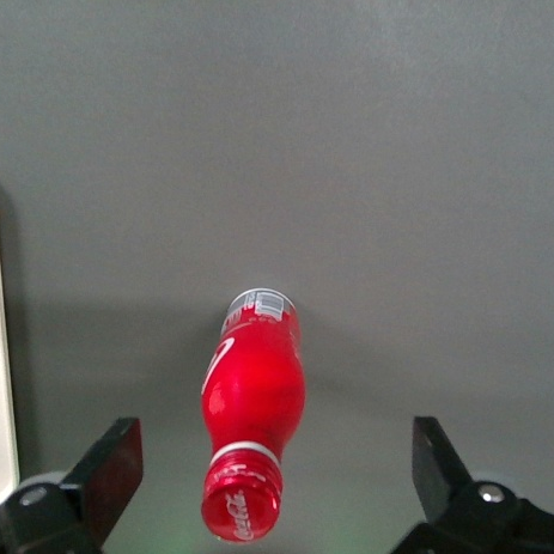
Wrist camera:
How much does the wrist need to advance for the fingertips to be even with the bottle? Around 2.9 centimeters.
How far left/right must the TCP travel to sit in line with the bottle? 1.0 centimeters to the left.
